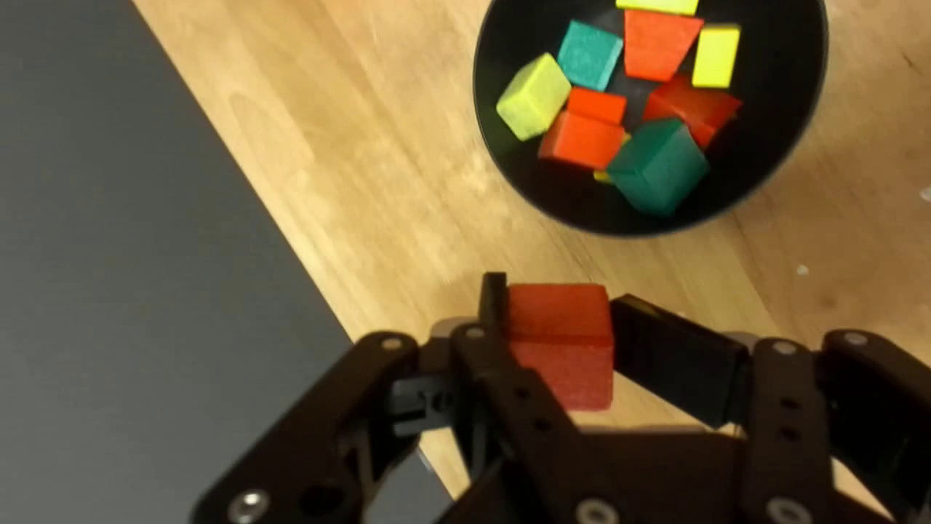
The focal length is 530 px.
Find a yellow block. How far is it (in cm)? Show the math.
Location: (718, 37)
Opposite edges: (697, 53), (734, 59)
Size in the image = √((734 - 697)² + (59 - 53)²) = 37 px
Physical size ≈ 2.0 cm
Depth = focal length · physical size / size in the image = 530 · 2.0 / 37 = 28.6 cm
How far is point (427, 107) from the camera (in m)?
0.383
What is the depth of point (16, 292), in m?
0.523
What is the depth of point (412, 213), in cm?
41.2
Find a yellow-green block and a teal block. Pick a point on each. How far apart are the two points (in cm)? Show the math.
Yellow-green block: at (532, 100), depth ≈ 30.3 cm
Teal block: at (657, 168), depth ≈ 28.8 cm
Gap across the image ≈ 7.8 cm
Depth gap = 30.3 - 28.8 = 1.5 cm
Total distance = √(gap across the image² + depth gap²) = √(7.8² + 1.5²) = 7.9 cm
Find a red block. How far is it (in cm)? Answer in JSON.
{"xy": [561, 333], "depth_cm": 14.7}
